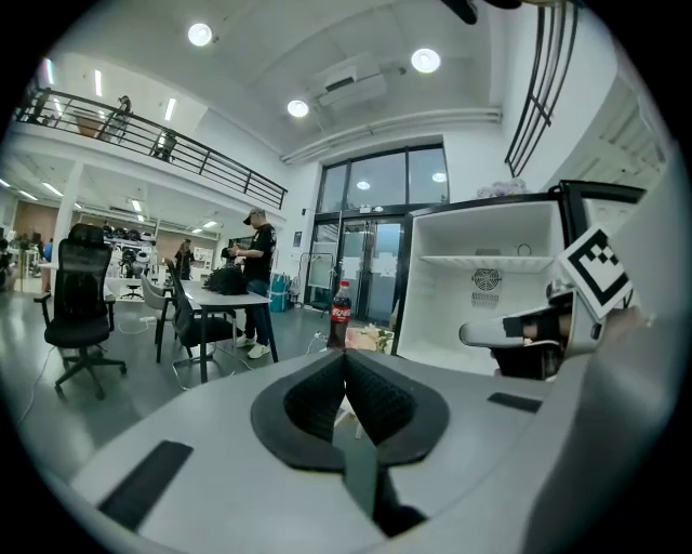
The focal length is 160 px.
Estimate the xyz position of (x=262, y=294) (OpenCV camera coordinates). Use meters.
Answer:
(-0.882, 0.268, 1.649)

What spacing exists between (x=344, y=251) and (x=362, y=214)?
101.7 cm

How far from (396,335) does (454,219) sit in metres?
0.383

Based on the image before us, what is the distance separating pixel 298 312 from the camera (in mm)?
3828

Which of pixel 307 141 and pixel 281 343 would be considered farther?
pixel 307 141

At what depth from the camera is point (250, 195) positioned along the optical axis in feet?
12.811

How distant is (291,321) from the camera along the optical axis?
3.028m

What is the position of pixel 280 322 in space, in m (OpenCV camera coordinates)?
(-1.180, 0.992, 2.862)

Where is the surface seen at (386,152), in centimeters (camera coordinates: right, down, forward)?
(114.9, -316.0, 371.9)

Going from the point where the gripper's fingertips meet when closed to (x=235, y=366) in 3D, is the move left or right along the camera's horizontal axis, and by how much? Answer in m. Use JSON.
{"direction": "left", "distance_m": 1.078}

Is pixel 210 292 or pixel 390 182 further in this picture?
pixel 390 182

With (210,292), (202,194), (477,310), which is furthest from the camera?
(202,194)

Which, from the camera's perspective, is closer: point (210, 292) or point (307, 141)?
point (210, 292)

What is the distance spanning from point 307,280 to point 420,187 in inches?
144.59

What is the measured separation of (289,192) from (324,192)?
1.219m

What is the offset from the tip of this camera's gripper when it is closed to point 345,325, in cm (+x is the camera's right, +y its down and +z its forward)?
(-0.2, 12.5, 40.2)

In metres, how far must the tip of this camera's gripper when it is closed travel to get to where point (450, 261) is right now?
0.466

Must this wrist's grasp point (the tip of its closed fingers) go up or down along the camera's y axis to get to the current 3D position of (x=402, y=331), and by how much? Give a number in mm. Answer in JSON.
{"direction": "down", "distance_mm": 131}

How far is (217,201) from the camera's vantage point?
3.091 metres

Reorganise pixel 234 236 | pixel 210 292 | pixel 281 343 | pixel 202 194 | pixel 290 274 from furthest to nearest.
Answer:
pixel 234 236 > pixel 290 274 > pixel 202 194 > pixel 281 343 > pixel 210 292

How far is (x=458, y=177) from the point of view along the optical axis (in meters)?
2.617

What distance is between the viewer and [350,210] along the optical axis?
13.151 ft

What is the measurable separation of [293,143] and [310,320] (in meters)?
5.568

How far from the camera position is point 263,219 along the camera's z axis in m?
1.763

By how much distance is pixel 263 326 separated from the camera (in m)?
1.654

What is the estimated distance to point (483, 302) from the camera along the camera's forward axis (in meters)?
0.433

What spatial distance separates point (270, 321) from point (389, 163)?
173.23 inches
